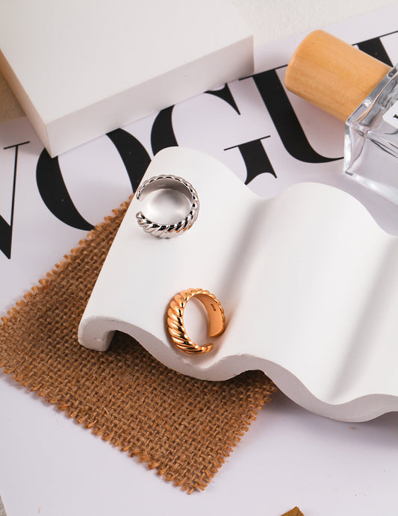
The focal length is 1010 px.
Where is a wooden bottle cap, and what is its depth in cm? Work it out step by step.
Location: (333, 74)
Endpoints: (290, 62), (376, 85)
Apparent span = √((376 - 290)² + (85 - 62)²) = 89 px
Real span ≈ 3.3 cm
Distance from the camera = focal length × real span / apparent span = 1010 × 3.3 / 89 = 37.4 cm
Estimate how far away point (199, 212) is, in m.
0.334
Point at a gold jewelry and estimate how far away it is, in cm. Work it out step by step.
Location: (179, 319)
Endpoints: (179, 349), (207, 290)
Apparent span = √((207 - 179)² + (349 - 290)²) = 65 px
Real span ≈ 2.0 cm
Distance from the camera = focal length × real span / apparent span = 1010 × 2.0 / 65 = 31.1 cm
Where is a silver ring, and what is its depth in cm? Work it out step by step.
Location: (173, 186)
Endpoints: (163, 237), (173, 175)
Apparent span = √((173 - 163)² + (237 - 175)²) = 63 px
Real span ≈ 2.0 cm
Distance from the camera = focal length × real span / apparent span = 1010 × 2.0 / 63 = 32.1 cm
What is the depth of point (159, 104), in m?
0.393
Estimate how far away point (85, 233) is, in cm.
37.2
